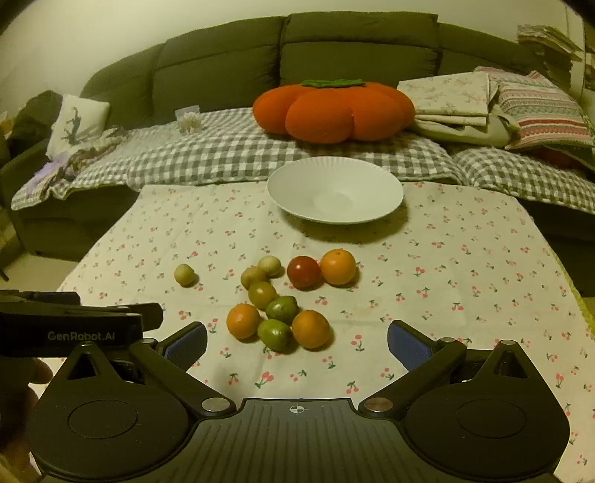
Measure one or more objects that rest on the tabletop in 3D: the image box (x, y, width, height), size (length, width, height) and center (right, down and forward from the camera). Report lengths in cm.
orange fruit: [291, 310, 41, 39]; [3.2, 2.8, 2.6]; [1.3, 8.2, 24.1] cm
green fruit: [257, 319, 34, 33]; [2.9, 2.2, 2.1]; [-2.1, 8.7, 24.3] cm
orange fruit: [226, 303, 35, 37]; [3.2, 2.5, 2.5]; [-5.1, 7.9, 25.4] cm
orange fruit: [320, 249, 37, 36]; [3.6, 2.9, 2.9]; [4.5, 3.1, 30.1] cm
red tomato: [287, 256, 34, 33]; [3.5, 2.6, 2.4]; [0.7, 3.6, 30.4] cm
green fruit: [241, 266, 26, 24]; [2.7, 1.4, 2.1]; [-4.8, 4.3, 30.4] cm
green fruit: [257, 255, 24, 22]; [2.4, 1.7, 1.8]; [-3.2, 3.1, 32.0] cm

